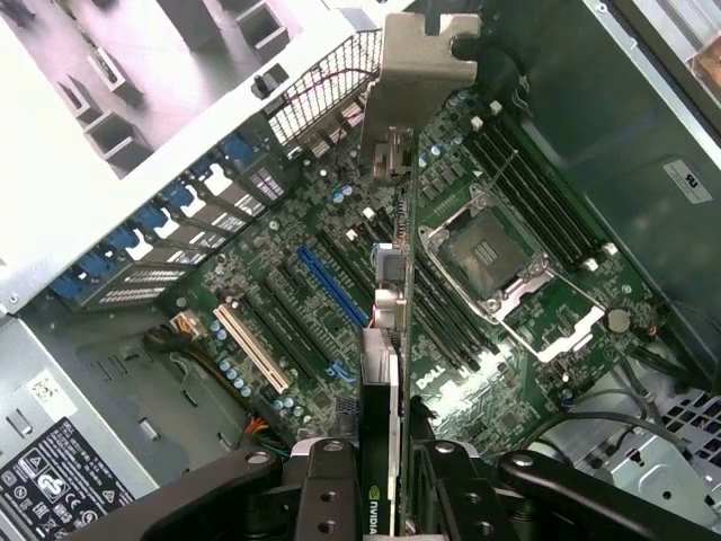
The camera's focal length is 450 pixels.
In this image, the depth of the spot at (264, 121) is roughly 269 millimeters.
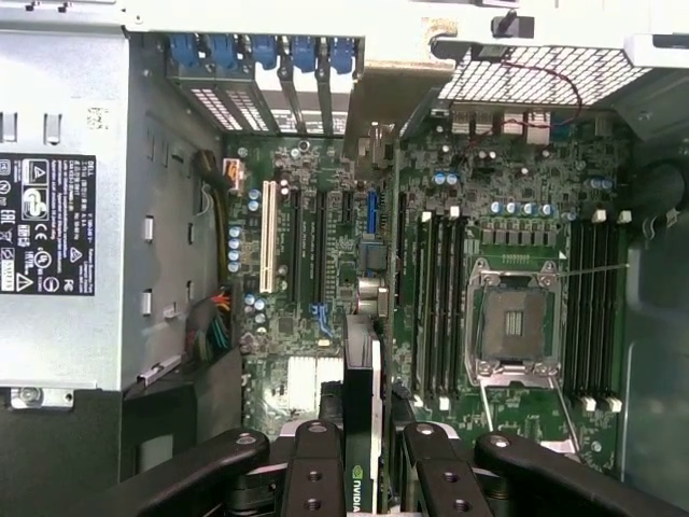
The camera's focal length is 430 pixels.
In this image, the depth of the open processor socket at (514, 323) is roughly 338 millimeters.
